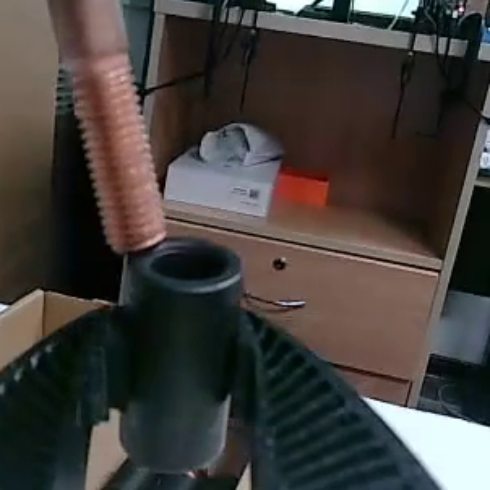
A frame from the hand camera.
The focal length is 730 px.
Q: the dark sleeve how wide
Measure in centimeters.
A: Approx. 1.8 centimetres
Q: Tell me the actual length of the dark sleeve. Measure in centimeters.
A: Approx. 4.2 centimetres
